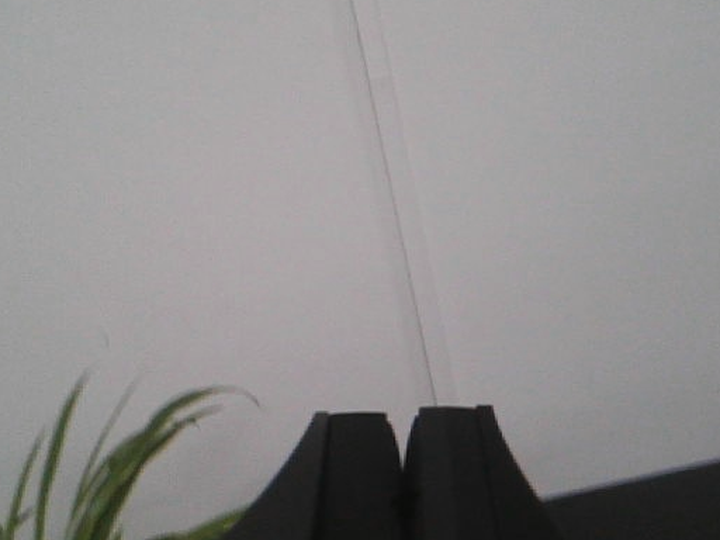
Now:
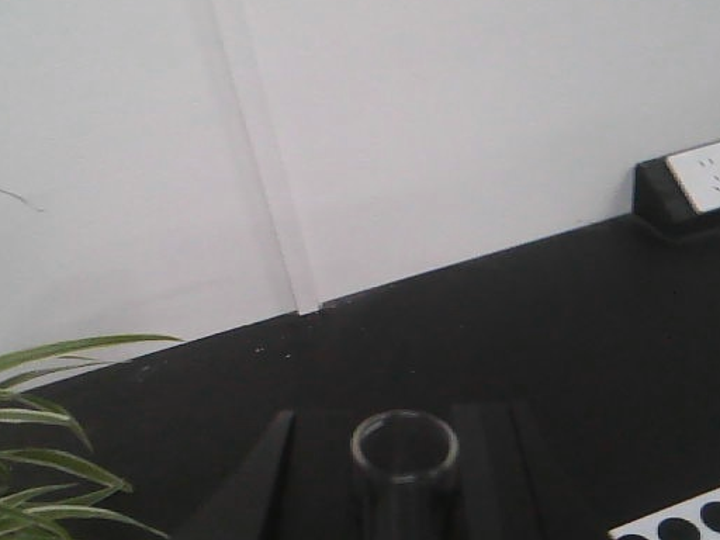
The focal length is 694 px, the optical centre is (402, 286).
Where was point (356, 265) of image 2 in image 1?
hidden
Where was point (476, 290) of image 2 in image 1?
[634, 510]
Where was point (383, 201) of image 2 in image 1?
[541, 418]
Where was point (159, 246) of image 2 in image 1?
hidden
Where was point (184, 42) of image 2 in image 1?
[385, 281]
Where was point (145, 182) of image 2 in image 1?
[340, 390]
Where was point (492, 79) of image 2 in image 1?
[641, 313]
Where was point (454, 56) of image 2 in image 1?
[606, 294]
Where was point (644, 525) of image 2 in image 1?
out of view
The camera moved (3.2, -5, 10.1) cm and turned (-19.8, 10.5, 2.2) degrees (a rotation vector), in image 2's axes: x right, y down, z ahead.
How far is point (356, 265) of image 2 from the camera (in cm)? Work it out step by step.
In image 1: hidden, so can't triangulate
Depth by eye ≈ 81.8 cm
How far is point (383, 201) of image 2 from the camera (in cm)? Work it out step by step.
In image 1: (541, 418)
Lens distortion: small
Without the rotation = (541, 418) rotated by (19.8, -10.5, -2.2) degrees = (411, 172)
Shift in y = 172 − 201 = -29 px
Pixels from centre = 172 − 286 = -114 px
Depth = (focal length × move down − pixels from centre × move ahead) ÷ shift = (694 × (-5) − (-114) × 10.1) ÷ (-29) = (-3470 − (-1151.4)) ÷ (-29) = -2318.6 ÷ (-29) = 80.0 cm
